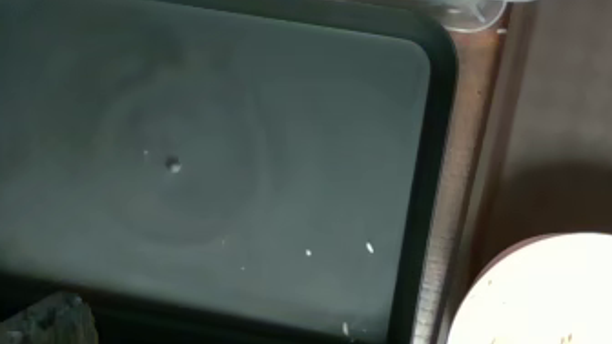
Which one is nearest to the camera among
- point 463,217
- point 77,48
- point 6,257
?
point 463,217

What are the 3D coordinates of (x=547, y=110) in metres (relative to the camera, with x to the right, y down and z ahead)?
(0.120, -0.031, 0.284)

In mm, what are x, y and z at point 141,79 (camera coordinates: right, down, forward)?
(-86, -49, 315)

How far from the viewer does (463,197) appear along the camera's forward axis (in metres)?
0.30

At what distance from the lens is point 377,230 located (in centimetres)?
30.6

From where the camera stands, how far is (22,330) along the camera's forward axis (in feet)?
0.29

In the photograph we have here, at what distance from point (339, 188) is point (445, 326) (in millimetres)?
89

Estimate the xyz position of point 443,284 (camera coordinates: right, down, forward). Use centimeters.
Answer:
(7.1, 5.7, 30.4)

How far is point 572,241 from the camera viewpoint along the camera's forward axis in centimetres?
24.9

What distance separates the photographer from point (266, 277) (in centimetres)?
31.9

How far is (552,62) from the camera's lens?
0.28 m

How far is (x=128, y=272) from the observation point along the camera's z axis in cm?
33.1

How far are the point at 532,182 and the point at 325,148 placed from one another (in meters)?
0.11

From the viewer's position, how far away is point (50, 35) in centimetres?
31.9

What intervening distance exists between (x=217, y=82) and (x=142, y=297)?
122 mm

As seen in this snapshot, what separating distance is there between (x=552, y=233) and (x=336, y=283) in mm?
113

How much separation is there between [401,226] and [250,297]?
0.09m

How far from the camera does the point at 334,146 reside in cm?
30.4

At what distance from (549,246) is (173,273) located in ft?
0.63

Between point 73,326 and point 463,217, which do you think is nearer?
point 73,326

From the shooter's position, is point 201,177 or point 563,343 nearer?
point 563,343

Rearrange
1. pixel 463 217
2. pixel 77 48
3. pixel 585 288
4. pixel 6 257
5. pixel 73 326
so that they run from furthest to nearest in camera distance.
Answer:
pixel 6 257
pixel 77 48
pixel 463 217
pixel 585 288
pixel 73 326

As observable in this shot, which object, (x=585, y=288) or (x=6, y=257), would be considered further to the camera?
(x=6, y=257)
